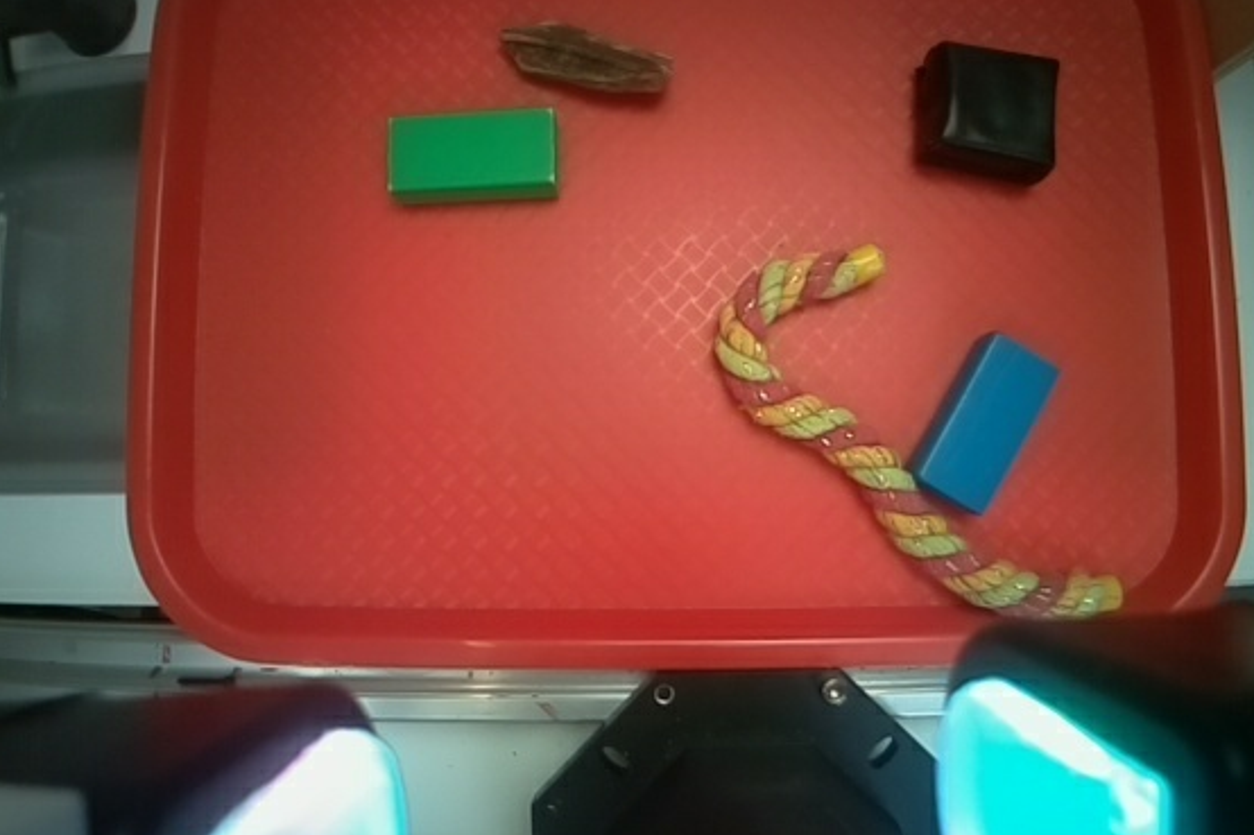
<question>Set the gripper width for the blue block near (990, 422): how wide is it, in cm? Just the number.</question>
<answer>3.0</answer>
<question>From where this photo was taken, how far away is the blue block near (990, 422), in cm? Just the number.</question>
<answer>25.5</answer>
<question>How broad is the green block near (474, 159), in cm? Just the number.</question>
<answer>3.2</answer>
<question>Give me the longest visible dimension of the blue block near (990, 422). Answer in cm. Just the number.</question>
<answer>6.1</answer>
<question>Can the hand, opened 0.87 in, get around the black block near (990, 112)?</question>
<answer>No.</answer>
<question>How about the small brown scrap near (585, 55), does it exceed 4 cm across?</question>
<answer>No.</answer>
